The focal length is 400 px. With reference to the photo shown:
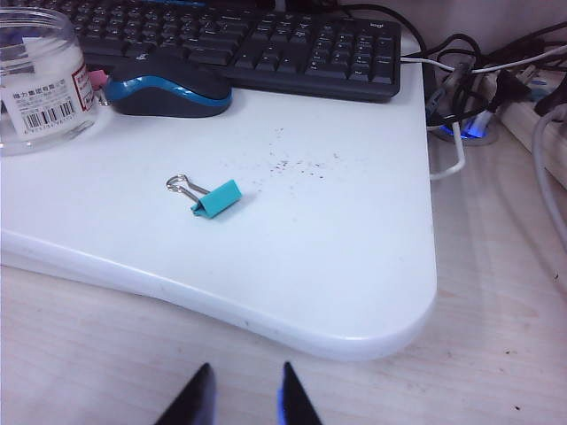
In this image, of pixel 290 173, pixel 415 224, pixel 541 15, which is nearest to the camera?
pixel 415 224

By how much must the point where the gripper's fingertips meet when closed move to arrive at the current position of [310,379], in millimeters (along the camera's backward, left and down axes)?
(-124, -21, 54)

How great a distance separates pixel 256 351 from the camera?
231 mm

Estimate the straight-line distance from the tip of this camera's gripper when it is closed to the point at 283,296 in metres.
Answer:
0.10

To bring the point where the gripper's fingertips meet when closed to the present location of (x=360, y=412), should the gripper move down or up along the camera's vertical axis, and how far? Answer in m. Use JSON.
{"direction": "down", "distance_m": 0.066}

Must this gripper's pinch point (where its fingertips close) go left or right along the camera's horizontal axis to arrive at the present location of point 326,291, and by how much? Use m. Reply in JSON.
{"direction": "right", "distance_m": 0.027}

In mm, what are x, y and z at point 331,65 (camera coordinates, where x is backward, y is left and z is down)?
(-358, -38, -130)

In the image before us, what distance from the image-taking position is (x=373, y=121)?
329mm

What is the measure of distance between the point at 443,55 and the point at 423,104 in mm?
183

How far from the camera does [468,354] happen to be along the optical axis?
23.5 cm

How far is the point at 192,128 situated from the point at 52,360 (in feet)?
0.58

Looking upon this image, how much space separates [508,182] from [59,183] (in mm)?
363

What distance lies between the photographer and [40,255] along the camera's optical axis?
21.5 cm

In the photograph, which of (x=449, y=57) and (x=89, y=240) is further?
(x=449, y=57)

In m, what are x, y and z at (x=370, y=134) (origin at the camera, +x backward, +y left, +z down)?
(-0.314, -0.064, -0.060)

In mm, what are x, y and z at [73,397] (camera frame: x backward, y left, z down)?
(-210, 112, 97)

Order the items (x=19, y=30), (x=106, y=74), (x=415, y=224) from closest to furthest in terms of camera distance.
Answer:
(x=415, y=224), (x=19, y=30), (x=106, y=74)

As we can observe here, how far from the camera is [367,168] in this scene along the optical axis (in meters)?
0.28

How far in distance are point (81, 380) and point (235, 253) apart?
4.23 inches

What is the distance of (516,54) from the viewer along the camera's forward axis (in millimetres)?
489

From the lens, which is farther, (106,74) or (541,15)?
(541,15)

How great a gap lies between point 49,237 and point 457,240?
27.3 cm

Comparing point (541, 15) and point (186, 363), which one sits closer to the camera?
point (186, 363)

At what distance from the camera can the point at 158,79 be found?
0.979 ft

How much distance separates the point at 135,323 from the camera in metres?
0.24

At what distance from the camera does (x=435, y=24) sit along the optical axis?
0.52m

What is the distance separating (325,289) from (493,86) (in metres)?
0.36
